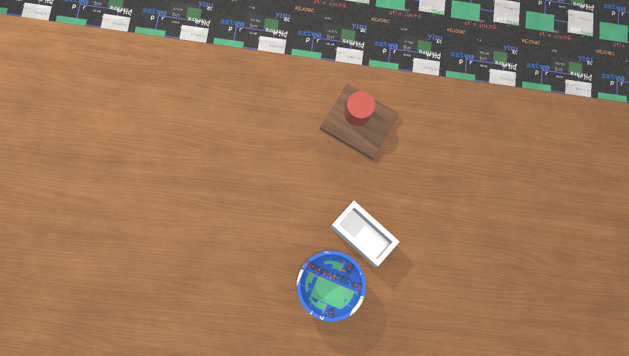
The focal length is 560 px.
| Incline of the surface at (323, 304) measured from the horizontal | 46° |
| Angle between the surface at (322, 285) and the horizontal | 0° |
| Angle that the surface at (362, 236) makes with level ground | 0° |
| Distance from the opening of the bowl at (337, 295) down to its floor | 3.5 centimetres |
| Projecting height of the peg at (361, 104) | 3.7 centimetres |
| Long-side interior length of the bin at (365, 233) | 6.7 centimetres |
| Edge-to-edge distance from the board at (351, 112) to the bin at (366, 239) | 6.8 centimetres |
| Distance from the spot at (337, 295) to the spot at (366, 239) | 8.3 centimetres |
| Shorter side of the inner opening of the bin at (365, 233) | 3.0 centimetres |
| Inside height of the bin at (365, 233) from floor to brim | 2.2 centimetres |
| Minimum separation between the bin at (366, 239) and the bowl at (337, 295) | 1.7 centimetres |
